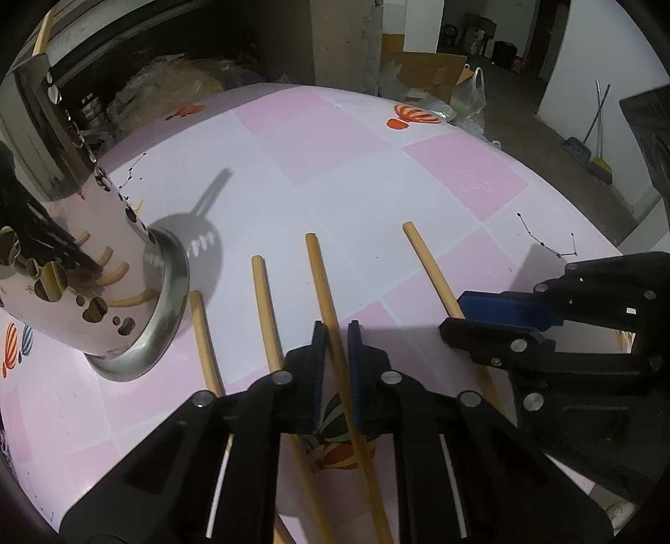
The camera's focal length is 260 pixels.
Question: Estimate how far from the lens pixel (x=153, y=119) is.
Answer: I'd say 25.7 cm.

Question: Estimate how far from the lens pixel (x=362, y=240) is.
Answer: I'd say 16.0 cm.

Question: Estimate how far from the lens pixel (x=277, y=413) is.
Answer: I'd say 6.7 cm.

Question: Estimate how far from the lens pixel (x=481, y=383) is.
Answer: I'd say 11.4 cm.

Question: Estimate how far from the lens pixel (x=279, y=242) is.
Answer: I'd say 15.9 cm.

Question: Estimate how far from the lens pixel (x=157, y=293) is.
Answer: I'd say 12.4 cm.

